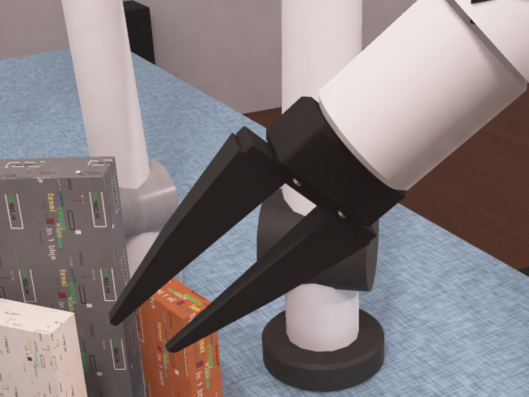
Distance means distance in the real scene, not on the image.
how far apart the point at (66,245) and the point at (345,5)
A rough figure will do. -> 0.35 meters
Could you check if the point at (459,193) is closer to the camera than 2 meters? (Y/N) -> N
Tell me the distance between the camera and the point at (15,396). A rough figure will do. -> 0.83 meters
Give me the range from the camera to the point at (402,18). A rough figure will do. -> 0.40 meters
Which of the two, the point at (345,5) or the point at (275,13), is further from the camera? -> The point at (275,13)
